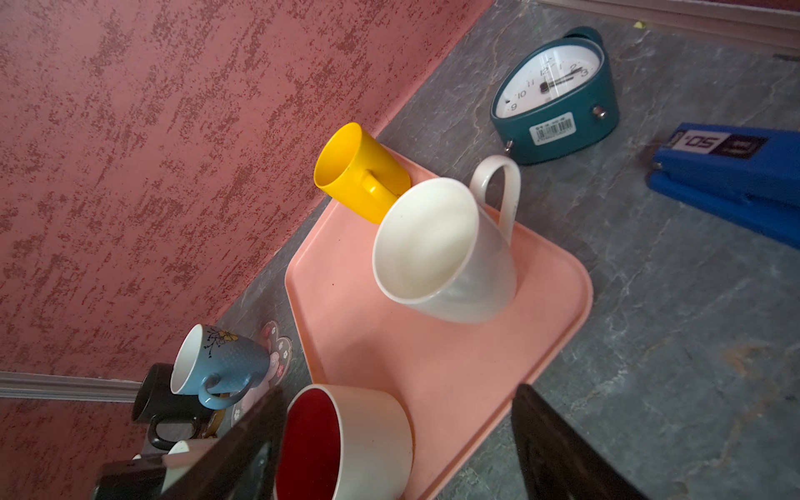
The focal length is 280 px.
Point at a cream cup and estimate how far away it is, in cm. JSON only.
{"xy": [436, 251], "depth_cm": 23.6}
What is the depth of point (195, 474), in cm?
6.1
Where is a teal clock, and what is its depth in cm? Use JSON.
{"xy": [554, 95], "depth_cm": 21.7}
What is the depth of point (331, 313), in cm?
37.9
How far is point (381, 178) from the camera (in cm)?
31.7
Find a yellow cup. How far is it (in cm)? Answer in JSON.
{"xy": [359, 173], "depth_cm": 29.9}
